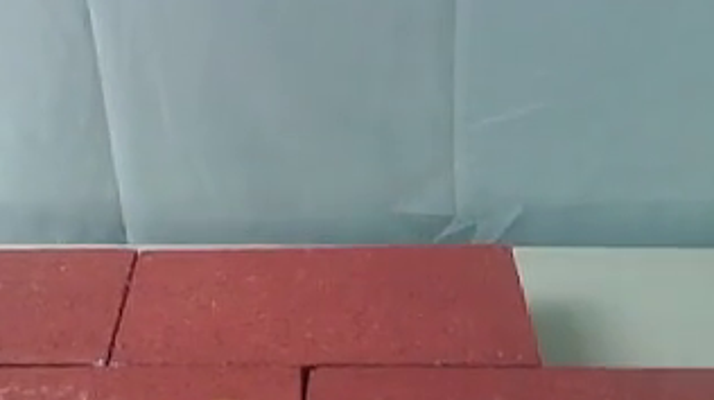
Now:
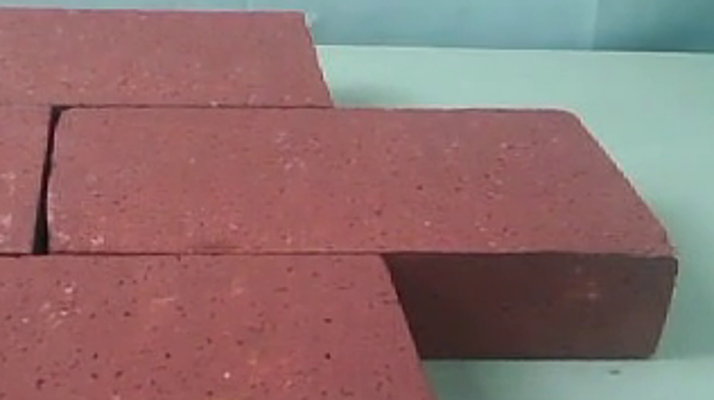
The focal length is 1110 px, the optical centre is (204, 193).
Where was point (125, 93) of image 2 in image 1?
[362, 351]
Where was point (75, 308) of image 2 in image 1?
out of view
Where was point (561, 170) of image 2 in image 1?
out of view
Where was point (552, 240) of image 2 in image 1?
out of view
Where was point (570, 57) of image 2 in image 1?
out of view
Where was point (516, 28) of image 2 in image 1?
out of view
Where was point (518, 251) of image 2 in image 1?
out of view
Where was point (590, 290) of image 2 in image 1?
out of view
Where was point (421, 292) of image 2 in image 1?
out of view
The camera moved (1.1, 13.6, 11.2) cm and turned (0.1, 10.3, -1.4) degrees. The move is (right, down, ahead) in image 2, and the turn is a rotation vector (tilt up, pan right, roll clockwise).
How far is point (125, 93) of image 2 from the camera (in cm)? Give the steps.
Match in image 1: (362, 351)
Lens distortion: small
Without the rotation = (362, 351) rotated by (-0.1, -10.3, 1.4) degrees = (158, 353)
Shift in y = 353 - 93 = 260 px
Pixels from centre = 353 - 193 = 160 px
Depth = (focal length × move down - pixels from centre × move ahead) / shift = (1110 × 13.6 - 160 × 11.2) / 260 = (15096 - 1792) / 260 = 13304 / 260 = 51.2 cm
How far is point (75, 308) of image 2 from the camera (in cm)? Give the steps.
Match in image 1: out of view, so can't triangulate
Estimated depth ≈ 37.1 cm
